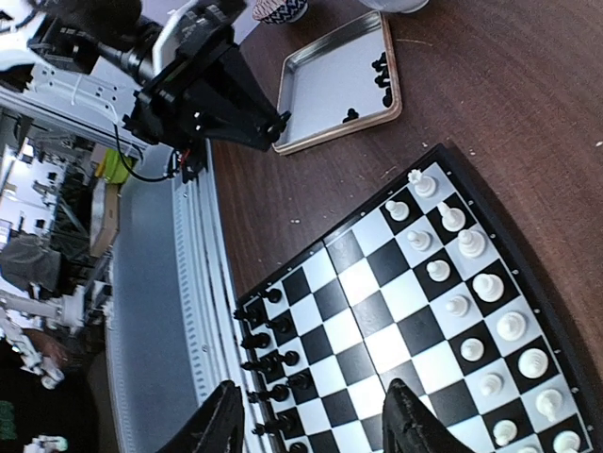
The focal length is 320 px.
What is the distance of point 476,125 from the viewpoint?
0.809 feet

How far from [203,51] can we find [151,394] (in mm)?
570

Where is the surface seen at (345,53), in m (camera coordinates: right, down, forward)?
(0.051, -0.223, 0.376)

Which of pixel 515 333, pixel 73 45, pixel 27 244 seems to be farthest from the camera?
pixel 27 244

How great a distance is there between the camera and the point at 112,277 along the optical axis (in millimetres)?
763

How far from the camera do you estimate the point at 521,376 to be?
16.5 centimetres

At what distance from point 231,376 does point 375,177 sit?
294mm

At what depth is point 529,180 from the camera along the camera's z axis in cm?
20.8

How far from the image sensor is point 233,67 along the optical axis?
0.742ft

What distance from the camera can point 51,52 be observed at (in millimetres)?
202

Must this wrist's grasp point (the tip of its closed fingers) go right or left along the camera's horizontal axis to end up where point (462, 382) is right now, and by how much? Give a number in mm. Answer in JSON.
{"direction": "right", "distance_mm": 110}

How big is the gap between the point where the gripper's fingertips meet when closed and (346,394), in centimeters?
18.3

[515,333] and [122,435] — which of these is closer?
[515,333]

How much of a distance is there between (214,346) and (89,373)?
0.772 m

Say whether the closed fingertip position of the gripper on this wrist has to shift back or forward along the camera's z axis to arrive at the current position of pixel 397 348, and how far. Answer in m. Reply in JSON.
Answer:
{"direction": "forward", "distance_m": 0.139}

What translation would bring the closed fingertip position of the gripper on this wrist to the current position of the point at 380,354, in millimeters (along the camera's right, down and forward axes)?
(58, 50, 147)

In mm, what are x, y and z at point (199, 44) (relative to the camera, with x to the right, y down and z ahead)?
(-67, -112, 171)

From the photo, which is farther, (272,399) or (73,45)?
(272,399)

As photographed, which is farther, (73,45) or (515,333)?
(73,45)

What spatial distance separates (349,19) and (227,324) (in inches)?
17.80

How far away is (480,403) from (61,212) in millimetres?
3724

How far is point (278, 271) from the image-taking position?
339mm

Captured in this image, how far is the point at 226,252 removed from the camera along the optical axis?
1.425ft

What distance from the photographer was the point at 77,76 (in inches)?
15.03

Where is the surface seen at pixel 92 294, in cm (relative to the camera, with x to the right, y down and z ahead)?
(-64.5, 21.3, 80.4)

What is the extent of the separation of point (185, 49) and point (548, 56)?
0.305m

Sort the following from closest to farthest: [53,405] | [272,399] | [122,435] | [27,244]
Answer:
[272,399] → [122,435] → [53,405] → [27,244]
